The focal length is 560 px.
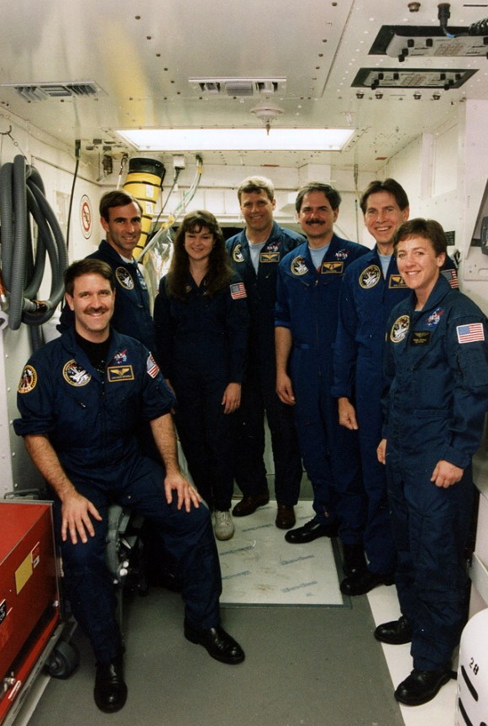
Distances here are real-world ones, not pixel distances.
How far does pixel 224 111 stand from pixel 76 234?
68.7 inches

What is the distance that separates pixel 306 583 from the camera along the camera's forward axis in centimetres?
279

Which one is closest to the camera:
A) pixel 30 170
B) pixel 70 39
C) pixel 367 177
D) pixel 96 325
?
pixel 70 39

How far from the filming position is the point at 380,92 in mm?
2526

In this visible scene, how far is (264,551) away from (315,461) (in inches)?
23.1

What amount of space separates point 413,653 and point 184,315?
1872 millimetres

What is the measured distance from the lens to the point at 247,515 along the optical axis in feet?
11.5

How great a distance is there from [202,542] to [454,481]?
103 cm

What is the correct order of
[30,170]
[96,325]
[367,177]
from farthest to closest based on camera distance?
1. [367,177]
2. [30,170]
3. [96,325]

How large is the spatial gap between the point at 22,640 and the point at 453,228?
256cm

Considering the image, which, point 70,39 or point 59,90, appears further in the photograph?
point 59,90

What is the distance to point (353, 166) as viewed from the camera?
14.9 ft

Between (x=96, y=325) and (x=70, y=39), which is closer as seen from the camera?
(x=70, y=39)

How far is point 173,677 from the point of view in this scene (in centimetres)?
220

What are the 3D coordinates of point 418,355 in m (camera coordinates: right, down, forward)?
(0.63, -0.03, 2.00)

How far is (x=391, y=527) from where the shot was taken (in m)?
2.38

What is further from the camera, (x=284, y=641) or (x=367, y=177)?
(x=367, y=177)

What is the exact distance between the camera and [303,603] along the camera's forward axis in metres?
2.63

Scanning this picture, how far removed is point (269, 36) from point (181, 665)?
240cm

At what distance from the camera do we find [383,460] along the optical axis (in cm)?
240

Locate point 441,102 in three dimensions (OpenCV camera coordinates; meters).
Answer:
(0.95, -1.26, 2.64)

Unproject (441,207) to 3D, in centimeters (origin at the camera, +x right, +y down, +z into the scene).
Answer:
(106, -83, 295)

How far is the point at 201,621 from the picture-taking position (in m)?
2.31
